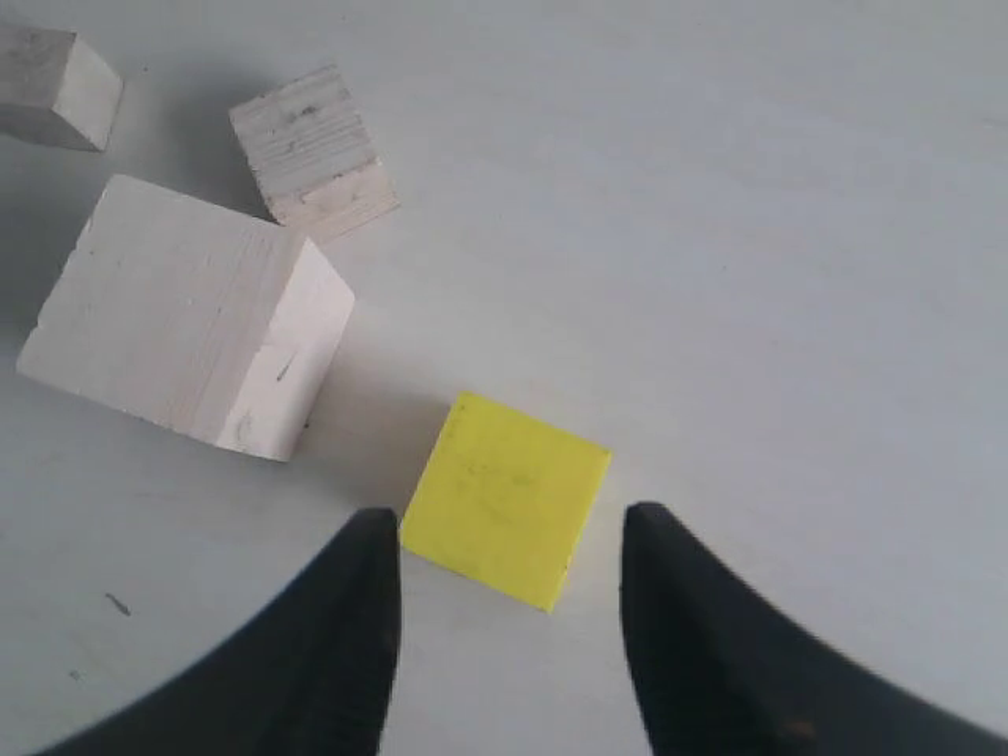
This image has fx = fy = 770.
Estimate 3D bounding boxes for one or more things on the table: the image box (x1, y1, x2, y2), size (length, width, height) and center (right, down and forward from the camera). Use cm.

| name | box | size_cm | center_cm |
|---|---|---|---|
| white wooden block | [17, 176, 354, 460] | [8.1, 7.9, 8.1] | [-11.6, -1.9, 31.3] |

